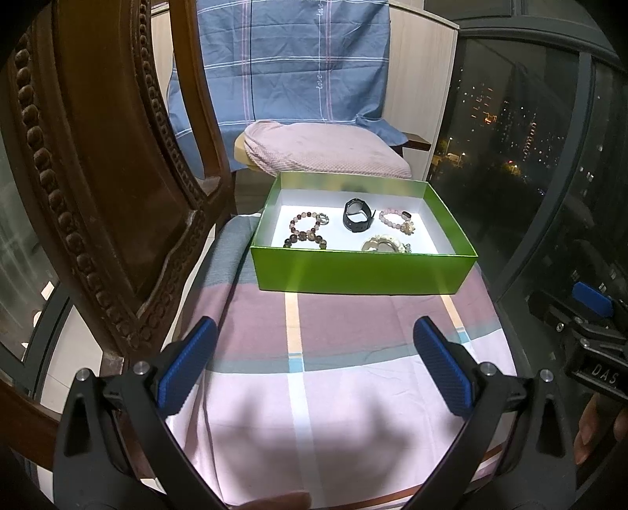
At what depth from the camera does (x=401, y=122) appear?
39.06 inches

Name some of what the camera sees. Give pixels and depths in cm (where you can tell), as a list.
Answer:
- black watch (356, 216): 41.8 cm
- pink bracelet (395, 221)
- green box (361, 271): 26.3 cm
- cloth (342, 392): 20.1 cm
- carved chair (102, 188)
- brown bead bracelet (307, 232)

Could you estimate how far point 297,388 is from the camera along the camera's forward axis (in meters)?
0.203

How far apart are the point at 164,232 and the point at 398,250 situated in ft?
0.916

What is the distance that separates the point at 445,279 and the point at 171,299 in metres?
0.308

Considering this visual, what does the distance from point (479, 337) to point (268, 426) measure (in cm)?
26.5

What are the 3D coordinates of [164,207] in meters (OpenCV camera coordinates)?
(-0.140, -0.039, 0.193)

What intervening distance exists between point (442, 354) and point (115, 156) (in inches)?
9.16

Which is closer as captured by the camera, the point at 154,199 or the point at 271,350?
the point at 154,199

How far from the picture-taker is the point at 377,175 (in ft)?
1.417

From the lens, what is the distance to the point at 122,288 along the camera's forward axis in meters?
0.130

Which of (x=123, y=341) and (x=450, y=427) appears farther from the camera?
(x=450, y=427)

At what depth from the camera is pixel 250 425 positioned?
17.0 centimetres

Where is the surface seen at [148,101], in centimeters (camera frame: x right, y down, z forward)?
(-14.9, -13.3, 14.9)

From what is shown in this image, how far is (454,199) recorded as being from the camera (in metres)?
1.019

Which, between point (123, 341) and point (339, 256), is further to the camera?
point (339, 256)

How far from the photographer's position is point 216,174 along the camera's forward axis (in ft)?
1.043

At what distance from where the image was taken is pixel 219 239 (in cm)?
31.8
